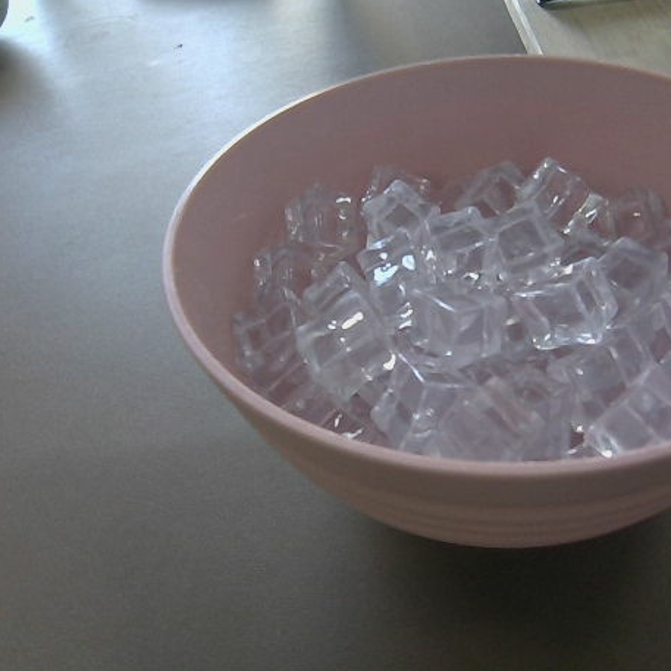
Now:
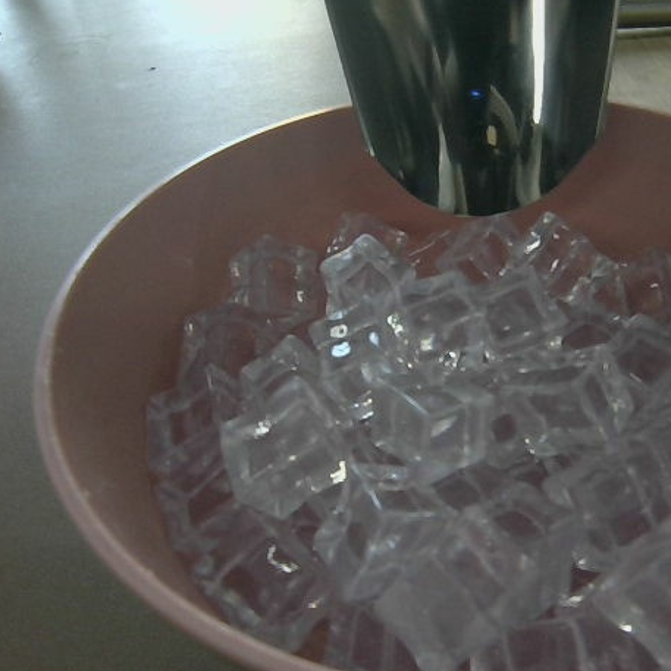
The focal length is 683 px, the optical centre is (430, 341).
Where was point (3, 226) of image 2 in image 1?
[66, 195]
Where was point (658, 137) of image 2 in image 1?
[638, 91]
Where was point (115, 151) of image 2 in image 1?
[156, 124]
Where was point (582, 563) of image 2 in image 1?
[579, 428]
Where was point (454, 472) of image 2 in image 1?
[477, 361]
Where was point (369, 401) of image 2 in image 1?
[407, 312]
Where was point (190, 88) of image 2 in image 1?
[217, 63]
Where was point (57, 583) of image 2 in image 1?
[157, 475]
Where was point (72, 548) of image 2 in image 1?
[166, 449]
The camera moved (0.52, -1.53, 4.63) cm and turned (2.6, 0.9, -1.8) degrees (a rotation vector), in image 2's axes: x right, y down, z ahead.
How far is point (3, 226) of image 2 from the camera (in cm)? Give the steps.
Match in image 1: (66, 195)
Lens distortion: small
Corrected for the turn = (66, 195) rotated by (-2.6, -0.9, 1.8) degrees = (60, 215)
Parallax in x = 60 - 3 = 57 px
Pixels from centre = 60 - 430 = -370 px
Depth = (focal length * move right - pixels from centre * move ahead) / parallax = (683 * 0.52 - (-370) * 4.63) / 57 = (355.16 - (-1713.1)) / 57 = 2068.26 / 57 = 36.3 cm
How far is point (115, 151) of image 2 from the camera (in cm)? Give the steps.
Match in image 1: (156, 124)
Lens distortion: small
Corrected for the turn = (156, 124) rotated by (-2.6, -0.9, 1.8) degrees = (154, 148)
Parallax in x = 154 - 115 = 39 px
Pixels from centre = 154 - 430 = -276 px
Depth = (focal length * move right - pixels from centre * move ahead) / parallax = (683 * 0.52 - (-276) * 4.63) / 39 = (355.16 - (-1277.88)) / 39 = 1633.04 / 39 = 41.9 cm
